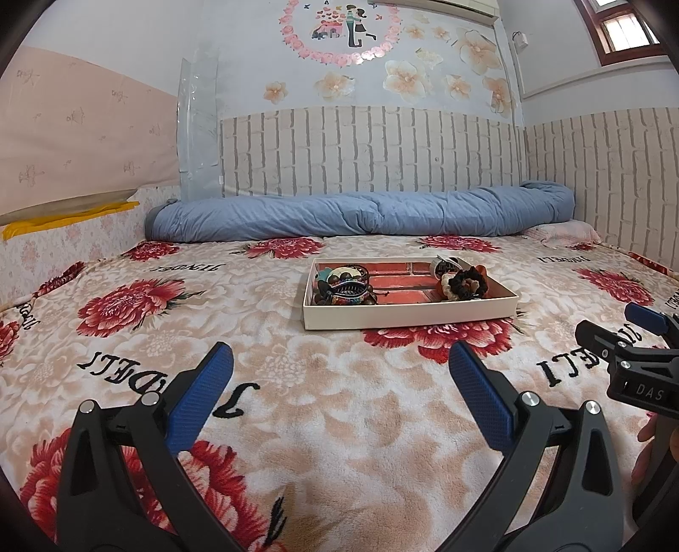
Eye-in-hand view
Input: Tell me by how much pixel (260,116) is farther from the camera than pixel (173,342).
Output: 90.3 centimetres.
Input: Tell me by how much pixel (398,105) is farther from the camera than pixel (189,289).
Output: 71.0 centimetres.
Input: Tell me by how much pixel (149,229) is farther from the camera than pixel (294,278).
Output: 40.5 centimetres.
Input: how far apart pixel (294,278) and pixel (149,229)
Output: 87.3 centimetres.
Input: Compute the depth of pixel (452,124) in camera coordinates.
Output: 120.8 centimetres.
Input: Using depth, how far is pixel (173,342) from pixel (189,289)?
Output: 20.6 centimetres.
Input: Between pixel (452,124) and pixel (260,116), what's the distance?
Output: 105.8 centimetres.
